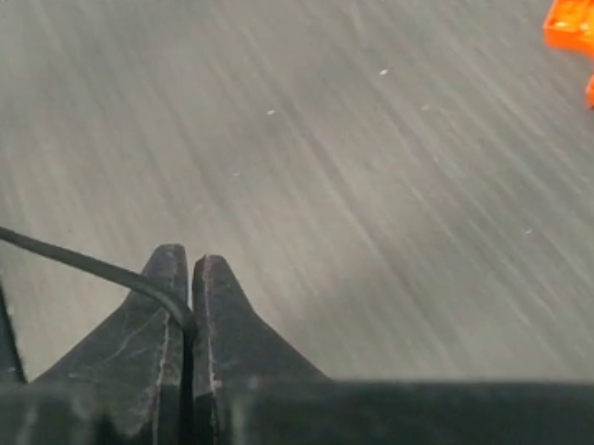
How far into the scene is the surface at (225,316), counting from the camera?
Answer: 105 mm
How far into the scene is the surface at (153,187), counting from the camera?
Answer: 461 mm
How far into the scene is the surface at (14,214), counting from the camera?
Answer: 493 mm
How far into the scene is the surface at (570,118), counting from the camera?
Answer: 389 mm
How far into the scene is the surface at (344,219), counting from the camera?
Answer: 409 mm
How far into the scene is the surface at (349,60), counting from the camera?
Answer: 447 mm
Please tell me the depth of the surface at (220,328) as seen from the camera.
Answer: 101 mm
